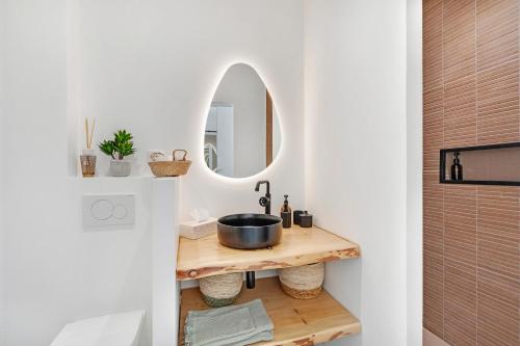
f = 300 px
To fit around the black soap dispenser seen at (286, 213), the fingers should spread seven centimetres.
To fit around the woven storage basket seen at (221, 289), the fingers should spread twenty-one centimetres.
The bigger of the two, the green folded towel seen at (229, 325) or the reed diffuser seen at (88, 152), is the green folded towel.
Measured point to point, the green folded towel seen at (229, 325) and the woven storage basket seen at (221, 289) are twenty-one centimetres apart.
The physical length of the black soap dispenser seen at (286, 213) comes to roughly twenty centimetres.
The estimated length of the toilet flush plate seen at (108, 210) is twenty-five centimetres.
